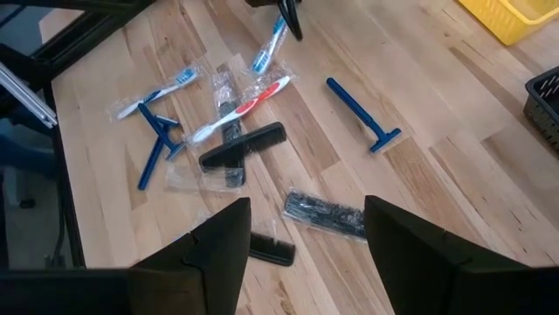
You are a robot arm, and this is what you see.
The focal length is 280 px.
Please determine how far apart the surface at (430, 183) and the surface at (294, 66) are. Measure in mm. 230 mm.
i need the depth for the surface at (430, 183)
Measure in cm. 30.6 cm.
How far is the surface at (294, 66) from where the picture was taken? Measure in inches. 15.6 in.
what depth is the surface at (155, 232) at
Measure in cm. 39.7 cm.
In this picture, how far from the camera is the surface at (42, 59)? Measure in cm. 54.9 cm.
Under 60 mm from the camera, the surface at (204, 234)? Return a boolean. False
